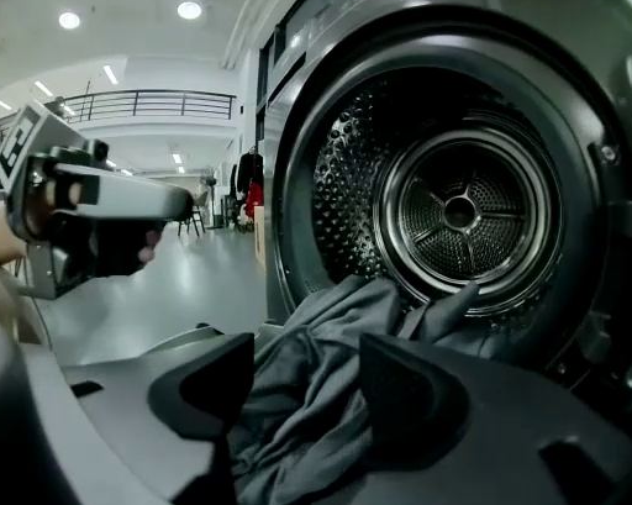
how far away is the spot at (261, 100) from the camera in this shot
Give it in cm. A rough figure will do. 330 centimeters.
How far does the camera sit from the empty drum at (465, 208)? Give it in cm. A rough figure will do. 46 centimeters.
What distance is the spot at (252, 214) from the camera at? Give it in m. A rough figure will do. 2.99 meters.
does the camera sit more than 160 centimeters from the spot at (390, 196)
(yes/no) No.
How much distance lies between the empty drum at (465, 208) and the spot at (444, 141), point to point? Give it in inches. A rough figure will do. 8 inches.
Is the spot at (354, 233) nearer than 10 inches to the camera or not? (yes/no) No.
